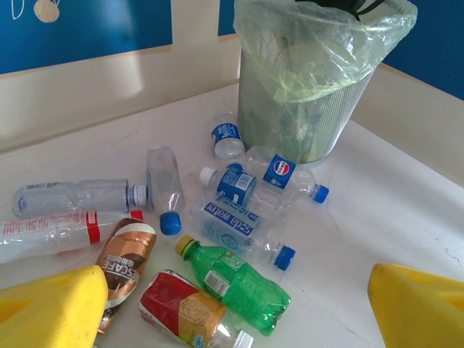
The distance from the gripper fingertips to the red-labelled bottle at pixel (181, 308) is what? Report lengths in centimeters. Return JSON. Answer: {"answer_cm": 25.1}
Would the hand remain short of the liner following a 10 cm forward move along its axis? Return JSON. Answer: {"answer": true}
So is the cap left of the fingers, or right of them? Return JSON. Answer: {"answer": "left"}
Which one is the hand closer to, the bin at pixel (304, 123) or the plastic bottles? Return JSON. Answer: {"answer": "plastic bottles"}
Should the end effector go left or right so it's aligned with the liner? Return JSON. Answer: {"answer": "right"}
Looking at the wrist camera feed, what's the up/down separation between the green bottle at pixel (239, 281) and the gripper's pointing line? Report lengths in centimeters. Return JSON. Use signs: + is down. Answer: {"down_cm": 19.1}
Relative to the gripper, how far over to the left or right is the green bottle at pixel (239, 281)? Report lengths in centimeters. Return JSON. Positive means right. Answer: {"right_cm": 0.6}
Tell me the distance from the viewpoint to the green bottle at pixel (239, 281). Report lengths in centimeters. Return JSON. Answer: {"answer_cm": 33.8}
